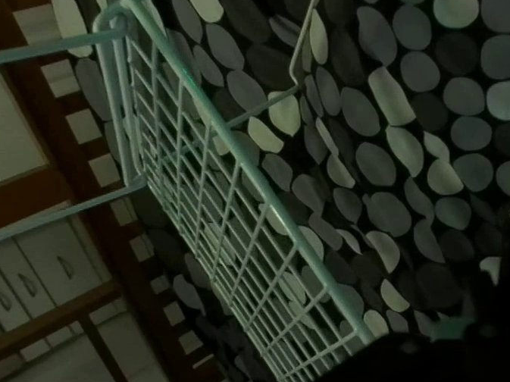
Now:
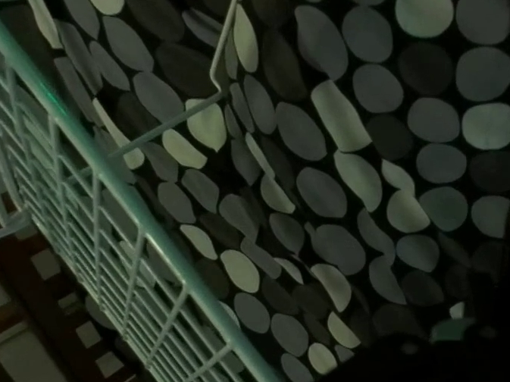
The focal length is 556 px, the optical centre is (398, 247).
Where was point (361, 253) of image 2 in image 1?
[407, 216]
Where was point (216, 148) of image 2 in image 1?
[291, 133]
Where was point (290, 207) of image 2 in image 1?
[351, 182]
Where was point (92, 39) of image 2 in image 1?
[196, 44]
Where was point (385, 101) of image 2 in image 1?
[426, 81]
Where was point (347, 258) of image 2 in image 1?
[395, 222]
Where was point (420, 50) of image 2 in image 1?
[452, 39]
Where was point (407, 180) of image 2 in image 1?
[443, 148]
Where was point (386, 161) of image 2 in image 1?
[427, 133]
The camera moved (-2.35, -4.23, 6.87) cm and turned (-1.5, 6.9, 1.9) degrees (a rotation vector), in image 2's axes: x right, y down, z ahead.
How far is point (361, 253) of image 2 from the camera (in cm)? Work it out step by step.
In image 1: (407, 216)
Lens distortion: small
Corrected for the turn = (407, 216) rotated by (1.5, -6.9, -1.9) degrees = (339, 202)
Shift in y = 202 - 253 = -51 px
Pixels from centre = 202 - 247 = -45 px
Depth = (focal length · move down - pixels from centre · move ahead) / shift = (556 · (-4.23) - (-45) · 6.87) / (-51) = (-2351.88 - (-309.15)) / (-51) = -2042.73 / (-51) = 40.1 cm
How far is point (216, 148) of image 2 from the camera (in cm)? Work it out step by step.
In image 1: (291, 133)
Lens distortion: small
Corrected for the turn = (291, 133) rotated by (1.5, -6.9, -1.9) degrees = (215, 119)
Shift in y = 119 - 148 = -29 px
Pixels from centre = 119 - 247 = -128 px
Depth = (focal length · move down - pixels from centre · move ahead) / shift = (556 · (-4.23) - (-128) · 6.87) / (-29) = (-2351.88 - (-879.36)) / (-29) = -1472.52 / (-29) = 50.8 cm
